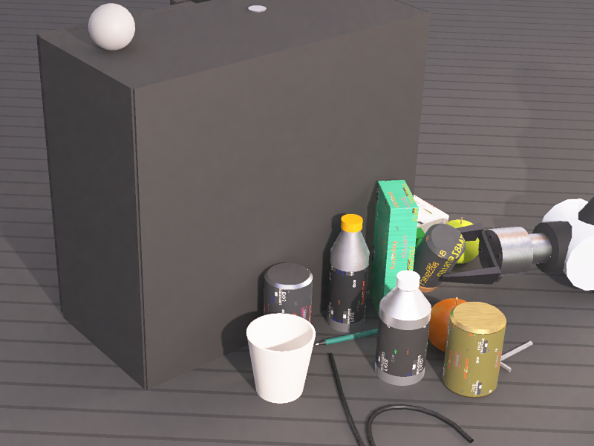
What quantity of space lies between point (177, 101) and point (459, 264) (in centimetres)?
65.3

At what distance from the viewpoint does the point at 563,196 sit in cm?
198.7

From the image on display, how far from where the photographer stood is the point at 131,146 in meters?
1.29

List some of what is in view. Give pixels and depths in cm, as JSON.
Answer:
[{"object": "bottle", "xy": [348, 277], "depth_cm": 154.2}, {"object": "jar", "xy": [437, 254], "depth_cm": 154.6}]

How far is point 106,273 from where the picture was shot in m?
1.44

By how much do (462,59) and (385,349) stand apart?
4.233ft

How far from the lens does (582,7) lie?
298.5 centimetres

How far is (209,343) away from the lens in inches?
58.97

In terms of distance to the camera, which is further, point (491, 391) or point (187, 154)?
point (491, 391)

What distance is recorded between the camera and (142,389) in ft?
4.78

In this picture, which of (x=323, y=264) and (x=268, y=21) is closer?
(x=268, y=21)

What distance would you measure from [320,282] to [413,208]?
0.19 meters

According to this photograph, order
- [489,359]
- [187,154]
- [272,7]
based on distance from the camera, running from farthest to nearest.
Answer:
[272,7]
[489,359]
[187,154]

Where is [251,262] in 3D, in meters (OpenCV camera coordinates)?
(-0.062, 0.054, 1.490)

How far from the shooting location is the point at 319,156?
149.6cm

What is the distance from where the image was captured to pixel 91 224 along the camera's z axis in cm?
143.2

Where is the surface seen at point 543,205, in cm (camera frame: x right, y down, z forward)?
(44.1, -3.1, 195.4)

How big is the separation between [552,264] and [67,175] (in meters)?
0.73
